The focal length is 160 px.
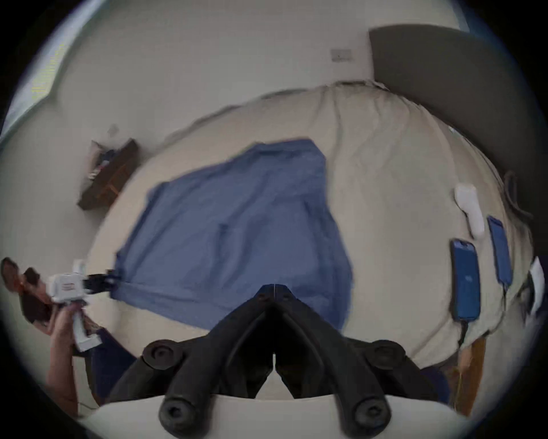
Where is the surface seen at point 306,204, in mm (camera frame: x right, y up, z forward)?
(63, 31, 312)

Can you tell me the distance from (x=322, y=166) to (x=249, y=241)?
9.46 inches

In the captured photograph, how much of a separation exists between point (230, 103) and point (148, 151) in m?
1.021

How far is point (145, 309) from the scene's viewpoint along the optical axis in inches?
10.37

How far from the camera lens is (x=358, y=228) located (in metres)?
0.252

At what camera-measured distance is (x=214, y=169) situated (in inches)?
19.46

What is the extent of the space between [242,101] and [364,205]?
4.100 feet

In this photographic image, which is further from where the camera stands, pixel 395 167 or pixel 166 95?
pixel 166 95

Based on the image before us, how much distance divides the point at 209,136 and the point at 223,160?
350mm

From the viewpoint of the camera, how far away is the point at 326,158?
1.234 feet

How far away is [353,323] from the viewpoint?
174 millimetres

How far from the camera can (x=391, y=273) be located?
19.3 centimetres

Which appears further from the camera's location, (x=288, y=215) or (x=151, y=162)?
(x=151, y=162)

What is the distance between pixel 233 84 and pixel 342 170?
45.64 inches

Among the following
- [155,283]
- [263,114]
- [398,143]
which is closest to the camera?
[155,283]

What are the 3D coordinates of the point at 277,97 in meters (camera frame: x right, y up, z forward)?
(0.025, 0.841, 0.908)

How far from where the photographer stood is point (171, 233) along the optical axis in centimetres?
37.2

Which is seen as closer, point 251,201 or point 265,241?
point 265,241

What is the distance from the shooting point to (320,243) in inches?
10.12

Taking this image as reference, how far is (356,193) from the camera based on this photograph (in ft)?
0.966

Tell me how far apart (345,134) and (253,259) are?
17.45 inches

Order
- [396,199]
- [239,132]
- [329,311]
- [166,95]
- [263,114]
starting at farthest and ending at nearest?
[166,95]
[263,114]
[239,132]
[396,199]
[329,311]

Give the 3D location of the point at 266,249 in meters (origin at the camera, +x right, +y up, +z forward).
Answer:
(-0.014, -0.051, 0.279)
